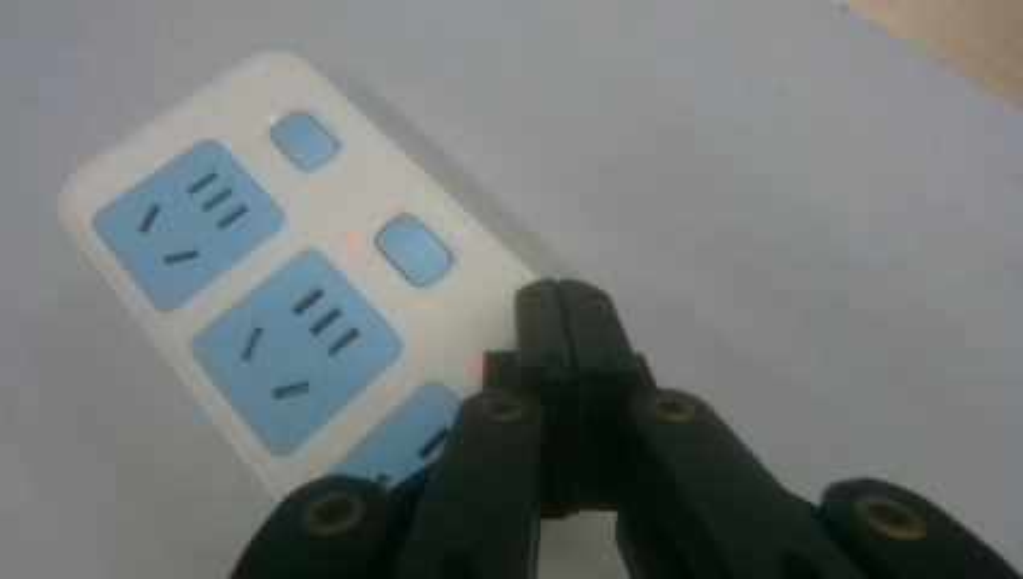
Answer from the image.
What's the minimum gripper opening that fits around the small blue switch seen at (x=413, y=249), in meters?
0.012 meters
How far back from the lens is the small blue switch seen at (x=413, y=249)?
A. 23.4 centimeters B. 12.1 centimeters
B
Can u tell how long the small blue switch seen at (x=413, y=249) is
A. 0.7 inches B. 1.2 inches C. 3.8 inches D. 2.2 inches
A
